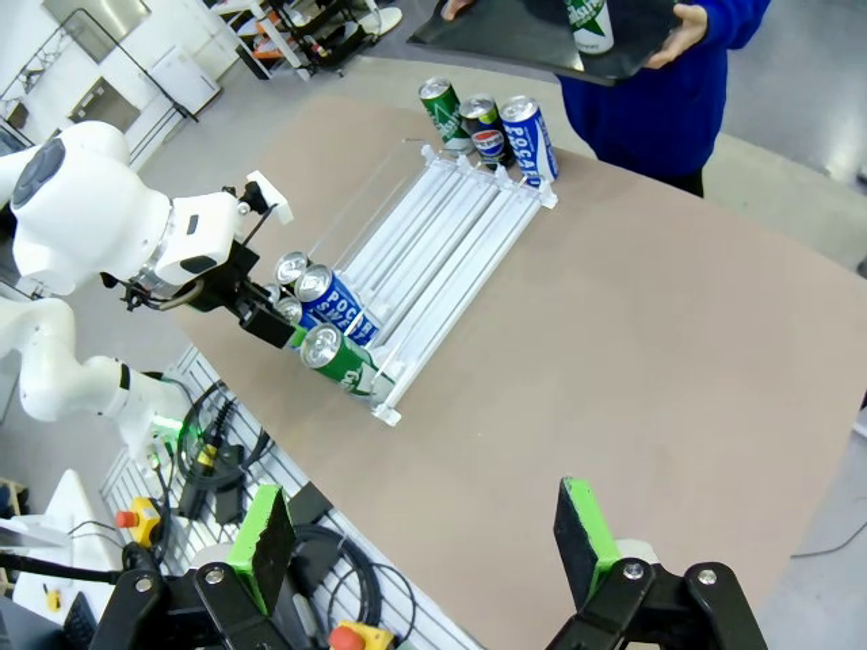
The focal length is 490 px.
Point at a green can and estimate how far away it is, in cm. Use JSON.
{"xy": [329, 352], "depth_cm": 51.0}
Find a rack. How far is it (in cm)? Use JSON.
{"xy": [431, 244], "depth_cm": 69.6}
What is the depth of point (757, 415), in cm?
44.2
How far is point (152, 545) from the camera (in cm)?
83.3
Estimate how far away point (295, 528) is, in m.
0.748
